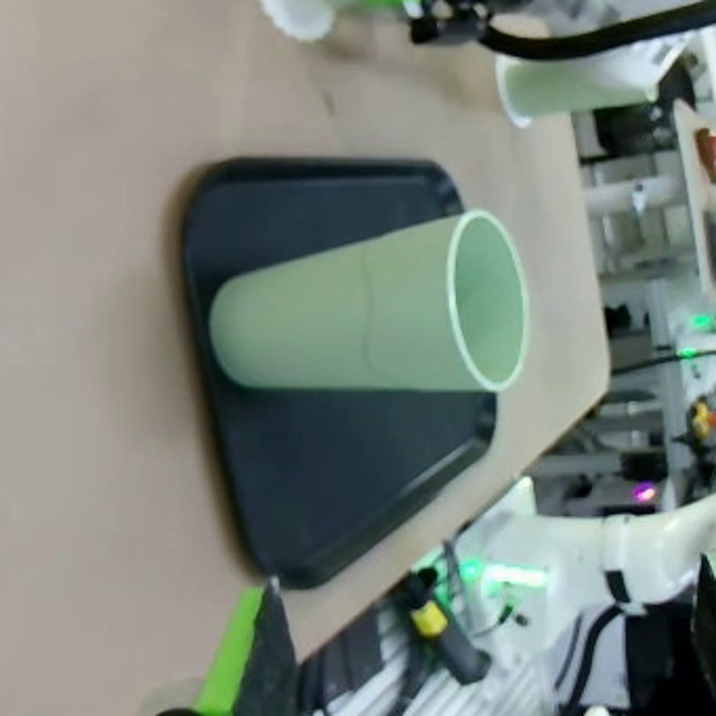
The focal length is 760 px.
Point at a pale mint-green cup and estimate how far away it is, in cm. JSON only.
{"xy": [420, 307], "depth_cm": 33.2}
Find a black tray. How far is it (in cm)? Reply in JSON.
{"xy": [330, 469], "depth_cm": 49.3}
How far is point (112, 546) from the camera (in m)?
0.336
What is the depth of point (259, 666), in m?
0.108
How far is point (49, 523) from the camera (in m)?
0.307
